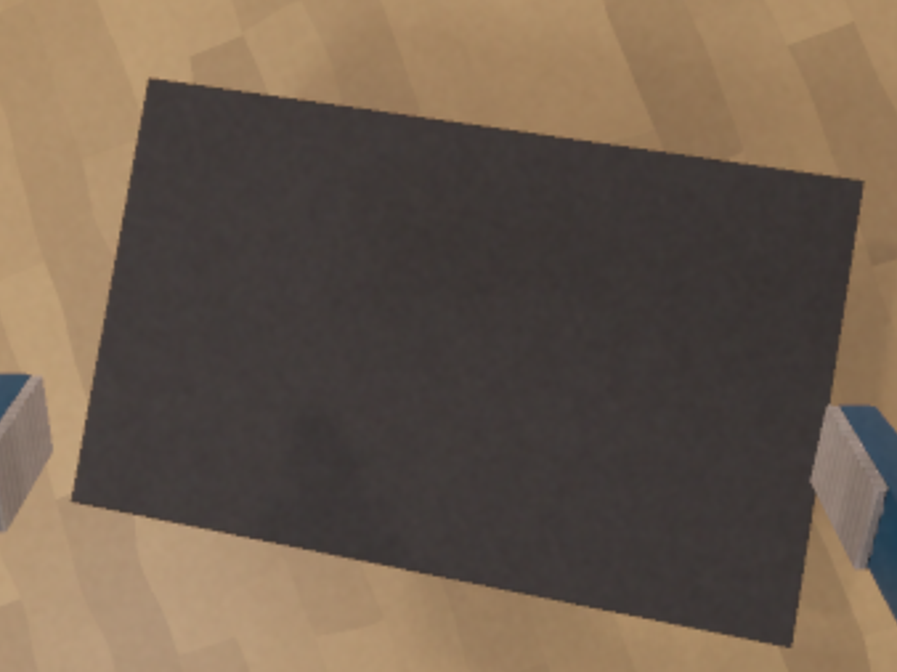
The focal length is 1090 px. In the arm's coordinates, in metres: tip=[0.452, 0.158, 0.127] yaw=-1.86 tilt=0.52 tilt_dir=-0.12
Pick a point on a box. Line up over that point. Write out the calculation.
Box: pixel (473, 354)
Spot straight below the gripper: (463, 406)
Gap right in the image ≈ 0.002 m
Gap up in the image ≈ 0.010 m
Image right, in the arm's axes = (cos(yaw), sin(yaw)) = (cos(-1.86), sin(-1.86)) = (-0.285, -0.958)
Image up, in the arm's axes = (-sin(yaw), cos(yaw)) = (0.958, -0.285)
Move = gap right × image right + gap up × image up = 0.002 × (-0.285, -0.958) + 0.010 × (0.958, -0.285) = (0.009, -0.005) m
Target = tip + move = (0.452, 0.158) + (0.009, -0.005) = (0.461, 0.153) m
Length of the move = √(0.009² + (-0.005)²) = 0.010 m
Lined up before the move (within 0.02 m)? 0.010 < 0.02, so yes
